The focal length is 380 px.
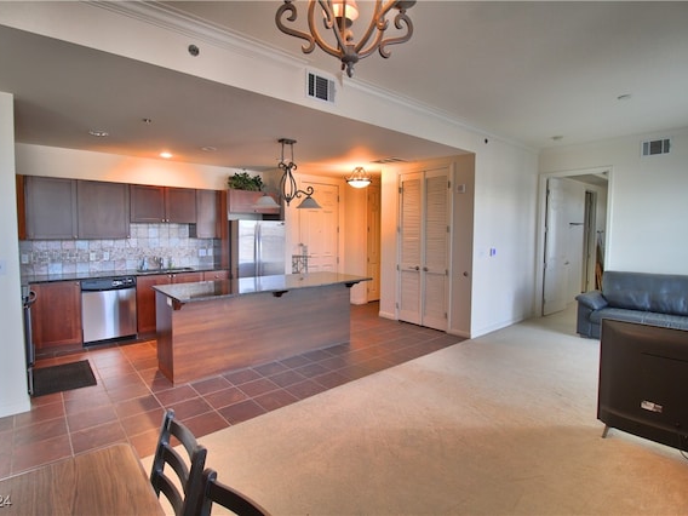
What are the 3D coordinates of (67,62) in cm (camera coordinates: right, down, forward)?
(-172, -122, 228)

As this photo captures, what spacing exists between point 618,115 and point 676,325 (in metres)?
2.49

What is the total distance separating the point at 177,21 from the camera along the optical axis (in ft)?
7.68

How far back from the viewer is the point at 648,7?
238 cm

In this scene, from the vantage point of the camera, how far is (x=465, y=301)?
528 cm

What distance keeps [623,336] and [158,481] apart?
9.55 feet

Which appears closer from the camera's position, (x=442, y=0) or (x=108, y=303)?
(x=442, y=0)

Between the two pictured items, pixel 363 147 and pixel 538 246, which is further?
pixel 538 246

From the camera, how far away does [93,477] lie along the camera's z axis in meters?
1.14

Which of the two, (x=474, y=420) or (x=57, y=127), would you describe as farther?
(x=57, y=127)

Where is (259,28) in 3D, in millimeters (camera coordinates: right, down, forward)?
(-566, -1537, 2497)

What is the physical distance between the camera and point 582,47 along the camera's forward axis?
9.30 feet

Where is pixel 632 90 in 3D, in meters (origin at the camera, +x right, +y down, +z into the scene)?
(2.77, -1.61, 3.71)

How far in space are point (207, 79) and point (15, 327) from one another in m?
2.41

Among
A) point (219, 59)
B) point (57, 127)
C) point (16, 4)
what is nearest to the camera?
point (16, 4)

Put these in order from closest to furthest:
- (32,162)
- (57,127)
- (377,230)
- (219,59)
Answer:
(219,59) → (57,127) → (32,162) → (377,230)

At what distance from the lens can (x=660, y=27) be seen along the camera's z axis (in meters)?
2.61

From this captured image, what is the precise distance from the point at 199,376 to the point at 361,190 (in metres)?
4.88

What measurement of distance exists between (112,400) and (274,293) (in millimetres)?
1768

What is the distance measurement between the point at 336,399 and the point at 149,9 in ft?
10.3

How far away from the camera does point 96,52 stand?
2.16 m

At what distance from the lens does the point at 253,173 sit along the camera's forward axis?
21.4ft

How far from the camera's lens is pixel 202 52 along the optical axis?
2.51 m
